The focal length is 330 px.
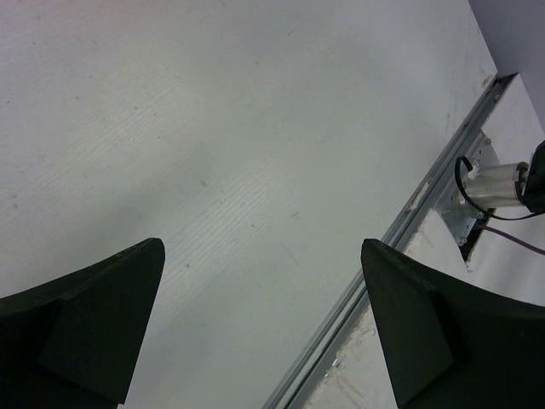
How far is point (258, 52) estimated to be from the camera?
0.353 m

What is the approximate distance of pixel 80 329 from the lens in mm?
87

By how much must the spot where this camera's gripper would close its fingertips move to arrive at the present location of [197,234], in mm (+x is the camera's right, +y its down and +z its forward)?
(-66, 8, 161)

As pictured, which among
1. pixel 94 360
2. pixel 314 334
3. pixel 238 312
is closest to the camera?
pixel 94 360

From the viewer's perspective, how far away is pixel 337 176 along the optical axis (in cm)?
40.4

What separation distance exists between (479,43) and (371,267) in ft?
2.146

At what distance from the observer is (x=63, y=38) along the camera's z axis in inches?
10.25

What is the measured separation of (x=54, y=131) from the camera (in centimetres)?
25.5

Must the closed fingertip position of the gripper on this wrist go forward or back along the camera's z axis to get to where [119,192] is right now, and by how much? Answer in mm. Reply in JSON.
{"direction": "forward", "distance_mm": 128}

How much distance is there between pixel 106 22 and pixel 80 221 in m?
0.168

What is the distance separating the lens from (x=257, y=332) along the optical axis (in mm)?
339

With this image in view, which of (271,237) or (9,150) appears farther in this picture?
(271,237)

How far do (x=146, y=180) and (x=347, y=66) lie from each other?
11.35 inches

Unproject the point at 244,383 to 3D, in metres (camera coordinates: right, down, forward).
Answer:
(-0.030, 0.174, 0.329)

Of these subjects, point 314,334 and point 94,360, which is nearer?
point 94,360

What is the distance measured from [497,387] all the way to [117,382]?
106 millimetres

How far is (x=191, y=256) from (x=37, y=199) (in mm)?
128

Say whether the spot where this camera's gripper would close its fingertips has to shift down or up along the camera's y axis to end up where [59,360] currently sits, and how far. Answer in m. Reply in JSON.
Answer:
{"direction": "down", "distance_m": 0.020}

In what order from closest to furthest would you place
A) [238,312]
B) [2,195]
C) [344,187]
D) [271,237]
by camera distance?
[2,195]
[238,312]
[271,237]
[344,187]

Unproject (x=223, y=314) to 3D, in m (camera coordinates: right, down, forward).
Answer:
(-0.050, 0.102, 0.321)

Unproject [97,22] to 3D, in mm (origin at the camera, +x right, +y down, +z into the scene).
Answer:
(-148, -155, 273)

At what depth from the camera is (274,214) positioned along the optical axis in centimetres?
35.5

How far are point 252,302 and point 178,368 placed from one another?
9.0 cm

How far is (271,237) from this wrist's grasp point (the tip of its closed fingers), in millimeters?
203

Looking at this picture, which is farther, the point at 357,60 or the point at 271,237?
the point at 357,60

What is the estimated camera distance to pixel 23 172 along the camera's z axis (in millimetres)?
244

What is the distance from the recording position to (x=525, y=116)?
66.2 centimetres
